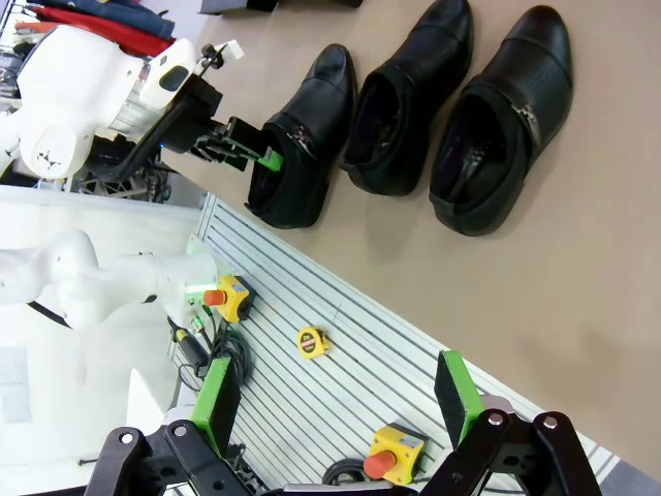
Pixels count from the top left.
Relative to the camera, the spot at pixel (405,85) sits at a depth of thirty-four centimetres.
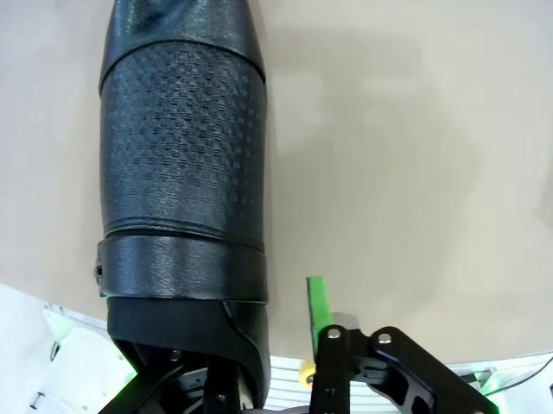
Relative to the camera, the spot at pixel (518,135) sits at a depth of fifteen centimetres.
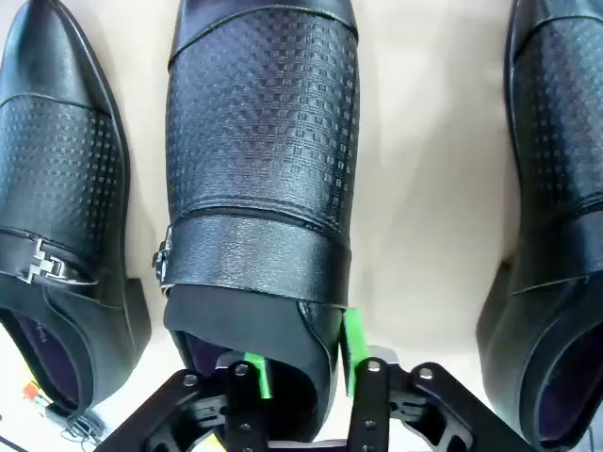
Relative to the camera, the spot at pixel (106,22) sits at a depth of fifteen centimetres.
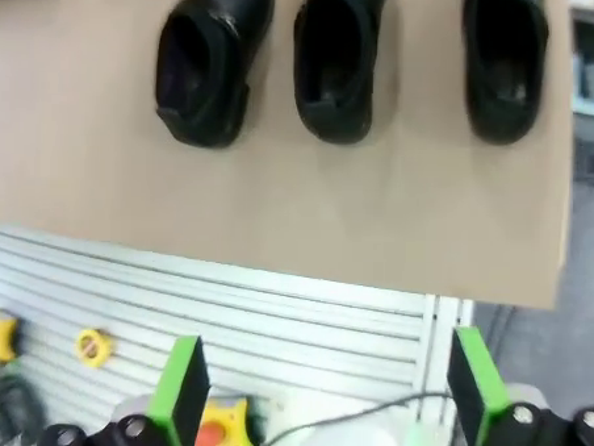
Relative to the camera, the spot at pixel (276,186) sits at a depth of forty-nine centimetres.
